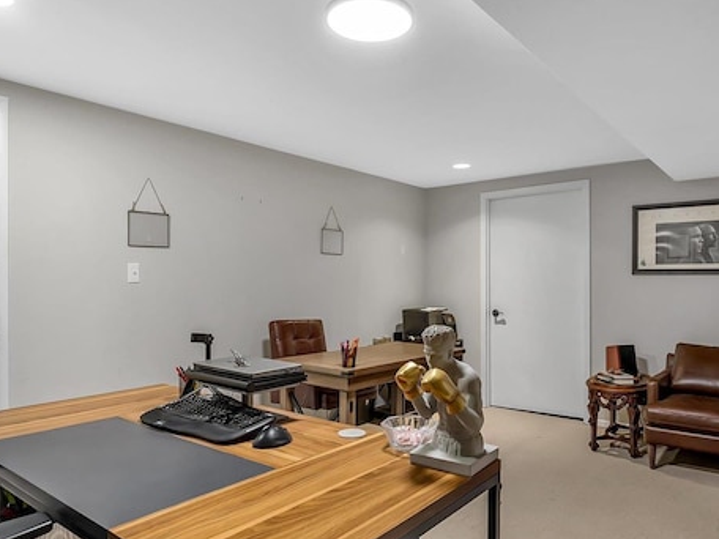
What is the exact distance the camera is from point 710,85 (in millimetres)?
2037

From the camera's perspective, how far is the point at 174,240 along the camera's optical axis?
3404 millimetres

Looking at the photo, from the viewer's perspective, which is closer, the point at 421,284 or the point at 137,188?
the point at 137,188

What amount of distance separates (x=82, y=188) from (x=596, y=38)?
2654 millimetres

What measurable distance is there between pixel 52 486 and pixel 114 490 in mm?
156

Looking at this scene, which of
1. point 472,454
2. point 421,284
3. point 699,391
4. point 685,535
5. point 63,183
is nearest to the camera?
point 472,454

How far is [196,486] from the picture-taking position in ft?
4.02

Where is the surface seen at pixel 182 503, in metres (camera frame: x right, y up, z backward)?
(-0.37, -0.49, -1.12)

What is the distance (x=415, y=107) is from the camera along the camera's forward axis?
2.95 metres

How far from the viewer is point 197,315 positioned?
3.52 m

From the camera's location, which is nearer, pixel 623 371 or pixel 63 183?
pixel 63 183

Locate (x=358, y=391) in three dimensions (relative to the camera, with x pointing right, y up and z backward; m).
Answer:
(0.00, -0.79, -3.41)

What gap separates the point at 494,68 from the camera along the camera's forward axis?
7.81 feet

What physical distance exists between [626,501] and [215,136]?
340cm

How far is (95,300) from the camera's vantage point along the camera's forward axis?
302 centimetres

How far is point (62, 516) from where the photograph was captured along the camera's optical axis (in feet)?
3.77

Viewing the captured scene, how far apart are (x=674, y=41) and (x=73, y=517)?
210 centimetres

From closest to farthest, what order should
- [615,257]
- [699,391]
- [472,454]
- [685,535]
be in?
1. [472,454]
2. [685,535]
3. [699,391]
4. [615,257]

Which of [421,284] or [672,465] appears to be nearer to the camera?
[672,465]

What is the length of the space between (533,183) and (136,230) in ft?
11.1

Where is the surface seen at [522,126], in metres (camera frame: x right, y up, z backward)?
(1.03, 0.89, -3.28)

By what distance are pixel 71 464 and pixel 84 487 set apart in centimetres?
20

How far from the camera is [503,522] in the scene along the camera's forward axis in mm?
2614
